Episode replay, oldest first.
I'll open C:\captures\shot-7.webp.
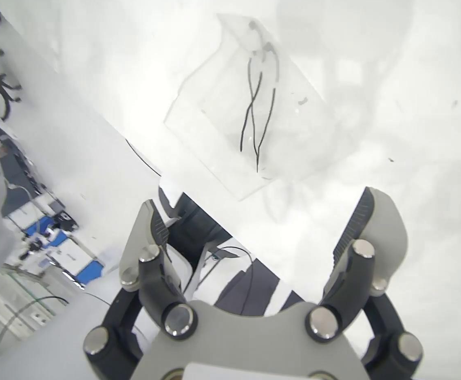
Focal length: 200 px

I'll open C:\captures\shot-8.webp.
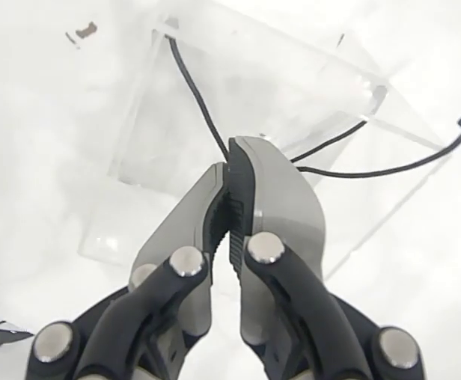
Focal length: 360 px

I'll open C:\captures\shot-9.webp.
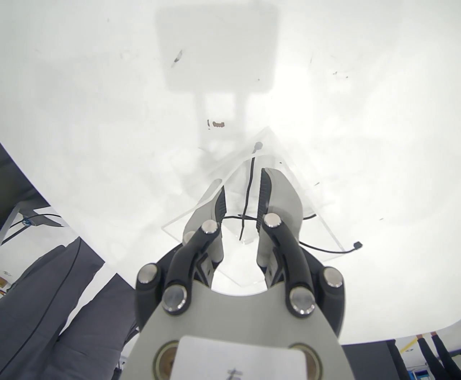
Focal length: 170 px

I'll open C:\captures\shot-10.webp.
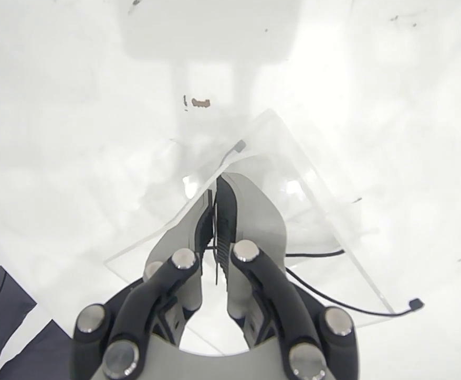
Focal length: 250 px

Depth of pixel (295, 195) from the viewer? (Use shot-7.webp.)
~18.5 cm
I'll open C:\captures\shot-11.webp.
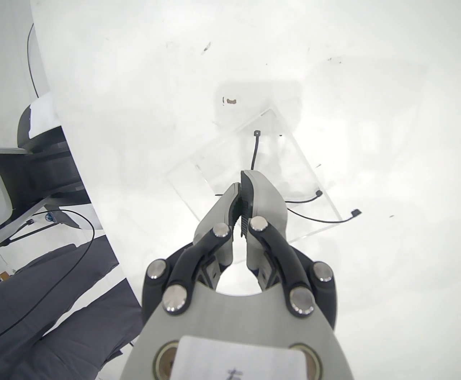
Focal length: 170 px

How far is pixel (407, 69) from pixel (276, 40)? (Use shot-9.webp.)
~7.6 cm
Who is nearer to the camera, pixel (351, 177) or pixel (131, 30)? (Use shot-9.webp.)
Pixel (131, 30)
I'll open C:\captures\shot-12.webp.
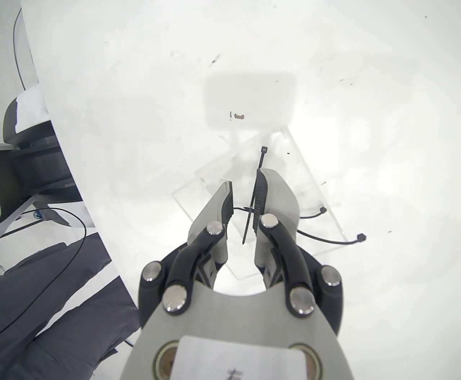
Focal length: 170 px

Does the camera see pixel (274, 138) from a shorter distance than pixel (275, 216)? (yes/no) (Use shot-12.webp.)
No
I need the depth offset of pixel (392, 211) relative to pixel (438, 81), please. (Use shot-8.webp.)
~4.1 cm
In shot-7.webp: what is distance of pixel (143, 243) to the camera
~9.4 cm
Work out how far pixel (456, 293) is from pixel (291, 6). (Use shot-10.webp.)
~18.4 cm
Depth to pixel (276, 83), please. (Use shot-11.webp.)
~12.7 cm
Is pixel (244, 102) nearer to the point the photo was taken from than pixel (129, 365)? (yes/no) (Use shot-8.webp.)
No
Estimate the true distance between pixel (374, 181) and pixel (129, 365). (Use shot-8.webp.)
~12.7 cm
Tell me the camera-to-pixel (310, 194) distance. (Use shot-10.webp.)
~12.5 cm
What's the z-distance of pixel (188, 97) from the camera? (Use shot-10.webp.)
~10.3 cm
